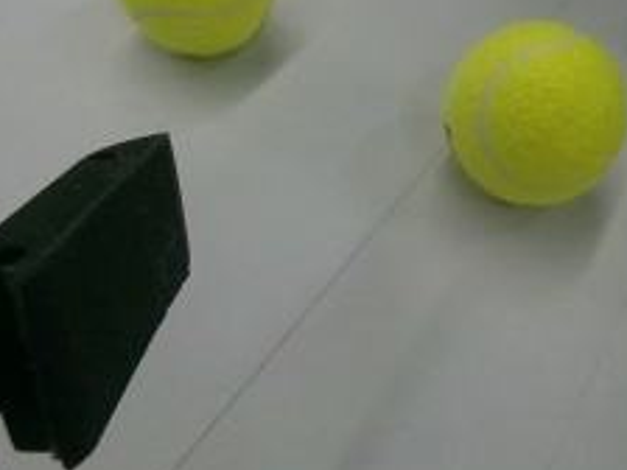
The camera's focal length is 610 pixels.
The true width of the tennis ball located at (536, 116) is 6 cm.
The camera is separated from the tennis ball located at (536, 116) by 20 cm.
